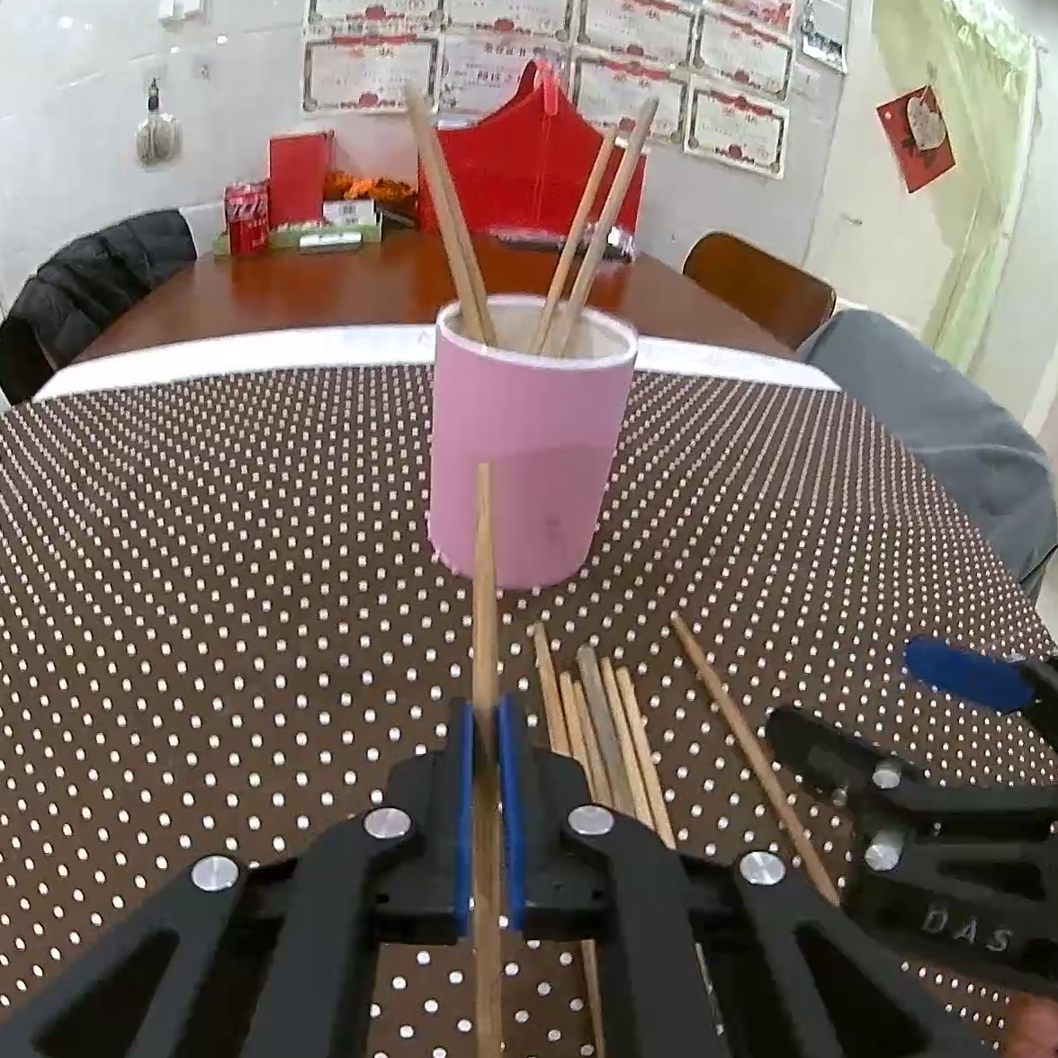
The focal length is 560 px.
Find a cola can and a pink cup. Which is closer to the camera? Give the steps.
Cola can: at (246, 201), depth ≈ 64.9 cm
Pink cup: at (545, 420), depth ≈ 18.8 cm
Compare the depths: 18.8 < 64.9
Closer to the camera: pink cup
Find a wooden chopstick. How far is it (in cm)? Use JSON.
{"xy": [705, 672], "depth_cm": 21.9}
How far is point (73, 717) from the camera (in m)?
0.18
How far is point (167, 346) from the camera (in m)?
0.42
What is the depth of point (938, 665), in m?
0.15
